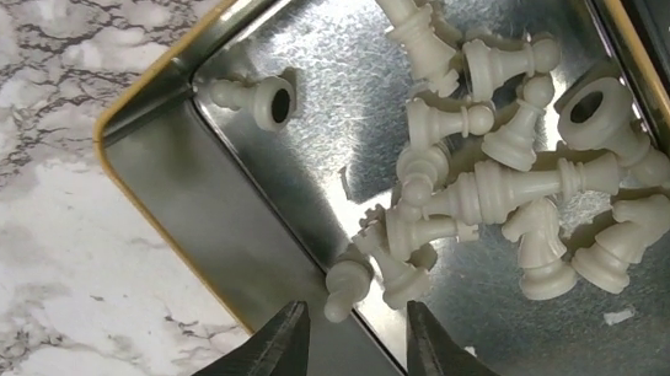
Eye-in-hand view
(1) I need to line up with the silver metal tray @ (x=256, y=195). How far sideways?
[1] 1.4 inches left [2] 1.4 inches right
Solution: [1]
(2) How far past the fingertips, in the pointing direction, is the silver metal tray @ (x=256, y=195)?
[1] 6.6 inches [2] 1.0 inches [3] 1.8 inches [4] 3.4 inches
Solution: [3]
